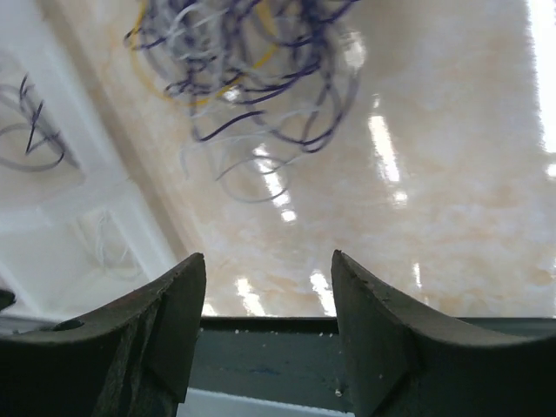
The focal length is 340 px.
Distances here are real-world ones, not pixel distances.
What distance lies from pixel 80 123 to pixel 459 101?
0.255 meters

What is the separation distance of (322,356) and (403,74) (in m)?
0.267

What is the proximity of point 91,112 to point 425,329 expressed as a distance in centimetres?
27.0

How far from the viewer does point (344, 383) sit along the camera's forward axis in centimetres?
33.8

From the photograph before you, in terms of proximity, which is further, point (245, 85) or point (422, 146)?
point (245, 85)

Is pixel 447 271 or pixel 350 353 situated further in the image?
pixel 447 271

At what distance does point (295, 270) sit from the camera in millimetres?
295

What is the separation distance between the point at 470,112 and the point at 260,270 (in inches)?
8.13

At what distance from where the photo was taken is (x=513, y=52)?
0.165 meters

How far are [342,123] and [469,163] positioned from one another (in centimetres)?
7.8

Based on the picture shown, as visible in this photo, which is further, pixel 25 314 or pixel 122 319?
pixel 25 314

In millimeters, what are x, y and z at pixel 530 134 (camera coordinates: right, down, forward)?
(134, -39, 179)

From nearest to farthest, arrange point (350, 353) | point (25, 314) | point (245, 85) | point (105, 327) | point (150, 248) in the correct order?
point (105, 327) → point (350, 353) → point (245, 85) → point (150, 248) → point (25, 314)

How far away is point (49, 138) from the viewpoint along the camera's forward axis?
12.78 inches

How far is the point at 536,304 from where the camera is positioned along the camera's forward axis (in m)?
0.226

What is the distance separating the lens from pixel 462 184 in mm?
206

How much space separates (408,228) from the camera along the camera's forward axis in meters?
0.234

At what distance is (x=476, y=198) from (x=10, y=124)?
41.7cm

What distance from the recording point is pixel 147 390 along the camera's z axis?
3.03 inches

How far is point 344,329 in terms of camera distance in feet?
0.397

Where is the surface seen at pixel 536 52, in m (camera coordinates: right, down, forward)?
(0.123, -0.074, 0.162)

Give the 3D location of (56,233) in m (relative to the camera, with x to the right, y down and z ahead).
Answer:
(-0.251, 0.029, 0.383)

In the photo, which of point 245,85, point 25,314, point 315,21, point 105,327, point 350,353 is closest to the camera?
point 105,327
